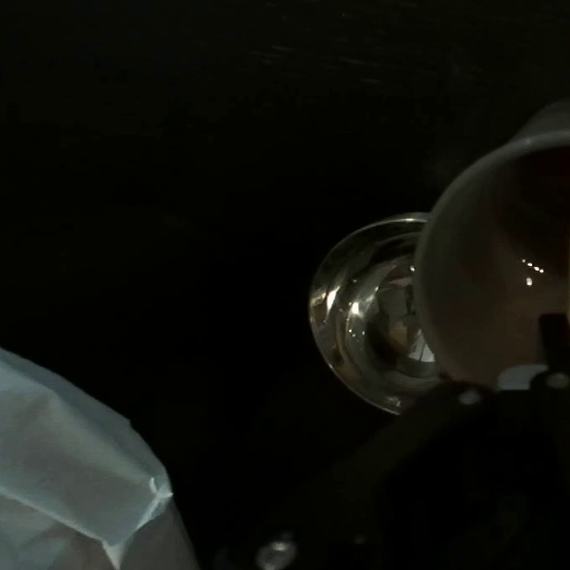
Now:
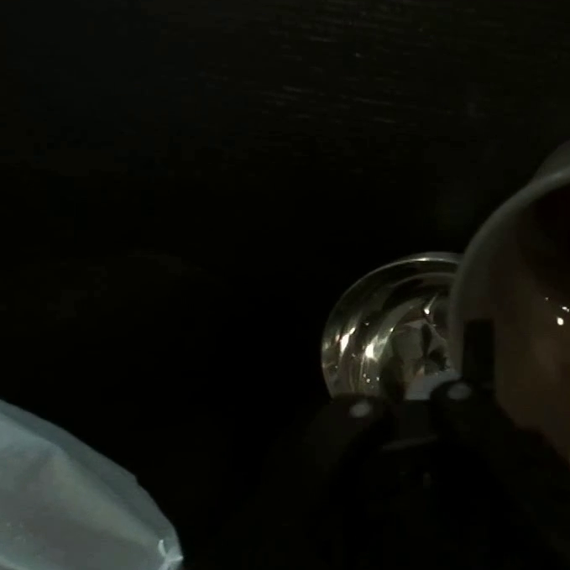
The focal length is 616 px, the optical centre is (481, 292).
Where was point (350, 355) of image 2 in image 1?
[337, 310]
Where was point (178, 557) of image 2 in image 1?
[168, 494]
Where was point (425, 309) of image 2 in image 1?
[410, 267]
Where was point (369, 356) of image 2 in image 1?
[355, 312]
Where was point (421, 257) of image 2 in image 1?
[408, 217]
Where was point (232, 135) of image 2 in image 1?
[221, 94]
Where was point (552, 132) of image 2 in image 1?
[535, 95]
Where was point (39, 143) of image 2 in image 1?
[33, 98]
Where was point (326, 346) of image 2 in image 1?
[313, 301]
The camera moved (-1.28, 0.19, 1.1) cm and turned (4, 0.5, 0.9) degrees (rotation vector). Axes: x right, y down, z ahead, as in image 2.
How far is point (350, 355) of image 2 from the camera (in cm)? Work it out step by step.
Same point in image 1: (337, 310)
Lens distortion: small
Corrected for the turn = (337, 310) rotated by (-4, -0.5, -0.9) degrees = (331, 356)
Shift in x = 331 - 350 = -19 px
Pixels from centre = 331 - 481 = -150 px
Depth = (focal length * move right - pixels from centre * move ahead) / shift = (616 * (-1.28) - (-150) * 1.1) / (-19) = (-788.48 - (-165)) / (-19) = -623.48 / (-19) = 32.8 cm
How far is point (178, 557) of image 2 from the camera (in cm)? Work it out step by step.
Same point in image 1: (168, 494)
Lens distortion: small
Corrected for the turn = (168, 494) rotated by (-4, -0.5, -0.9) degrees = (157, 549)
Shift in x = 157 - 178 = -21 px
Pixels from centre = 157 - 481 = -324 px
Depth = (focal length * move right - pixels from centre * move ahead) / shift = (616 * (-1.28) - (-324) * 1.1) / (-21) = (-788.48 - (-356.4)) / (-21) = -432.08 / (-21) = 20.6 cm
